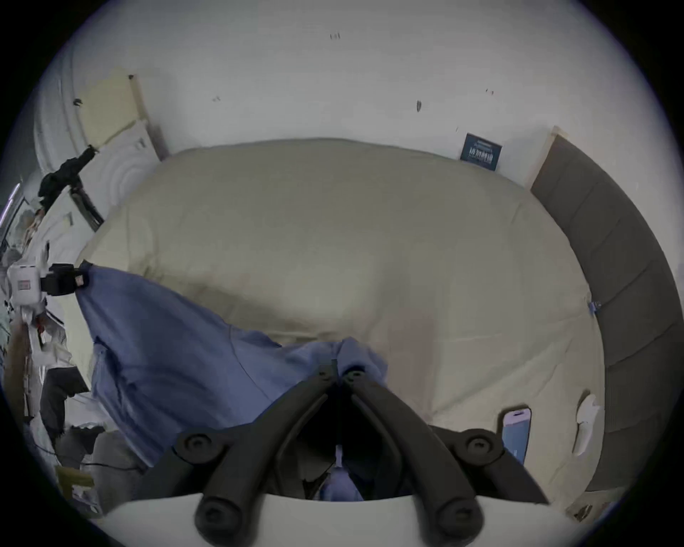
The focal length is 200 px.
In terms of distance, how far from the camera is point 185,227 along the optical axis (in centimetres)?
42.2

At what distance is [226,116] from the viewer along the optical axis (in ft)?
2.436

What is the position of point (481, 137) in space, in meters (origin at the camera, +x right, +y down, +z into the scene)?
(0.587, -0.575, 0.594)

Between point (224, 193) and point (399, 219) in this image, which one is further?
point (224, 193)

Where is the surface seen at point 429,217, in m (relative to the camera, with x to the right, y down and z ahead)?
(0.198, -0.130, 0.423)

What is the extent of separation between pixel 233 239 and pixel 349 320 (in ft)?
0.974

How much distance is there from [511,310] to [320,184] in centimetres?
52.5

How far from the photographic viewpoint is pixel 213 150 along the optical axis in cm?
80.7

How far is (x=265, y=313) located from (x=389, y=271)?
0.708ft

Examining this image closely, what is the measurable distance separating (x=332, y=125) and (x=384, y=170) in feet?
1.383

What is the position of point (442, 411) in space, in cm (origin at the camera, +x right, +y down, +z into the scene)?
(13.7, 18.8, 21.3)

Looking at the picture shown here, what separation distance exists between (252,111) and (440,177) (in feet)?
3.000

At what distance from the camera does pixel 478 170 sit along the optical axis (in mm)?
625

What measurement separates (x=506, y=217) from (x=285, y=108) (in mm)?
973

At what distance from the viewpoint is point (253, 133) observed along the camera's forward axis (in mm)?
815

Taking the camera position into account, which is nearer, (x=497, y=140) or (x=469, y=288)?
(x=469, y=288)

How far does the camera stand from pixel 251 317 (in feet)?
0.965

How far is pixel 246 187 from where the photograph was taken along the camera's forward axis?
512mm

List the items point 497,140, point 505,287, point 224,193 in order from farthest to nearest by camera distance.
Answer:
point 497,140, point 224,193, point 505,287

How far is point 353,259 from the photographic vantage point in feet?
1.164

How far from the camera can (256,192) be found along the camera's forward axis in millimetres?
492

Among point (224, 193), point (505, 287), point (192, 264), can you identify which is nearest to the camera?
point (505, 287)

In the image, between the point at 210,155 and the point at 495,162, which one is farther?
the point at 210,155
